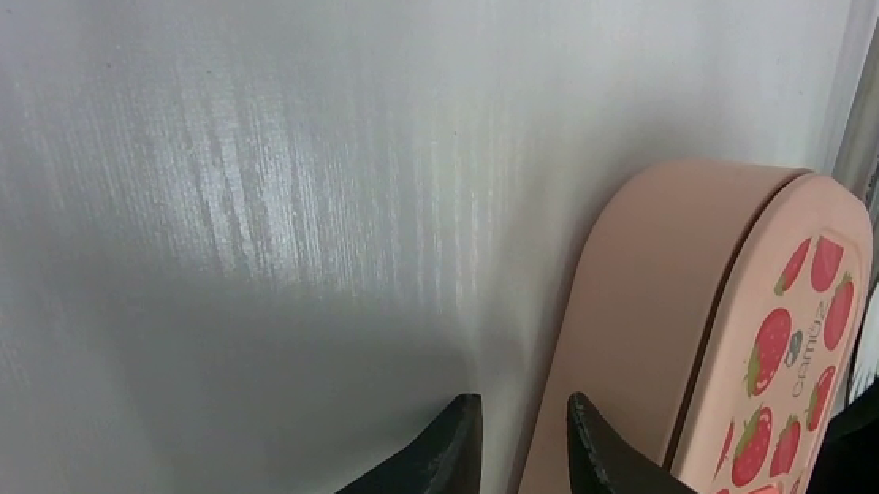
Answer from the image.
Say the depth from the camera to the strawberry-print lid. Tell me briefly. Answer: Somewhere near 5.8 inches.
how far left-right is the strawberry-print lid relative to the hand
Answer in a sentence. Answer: It's 2.6 inches to the right.
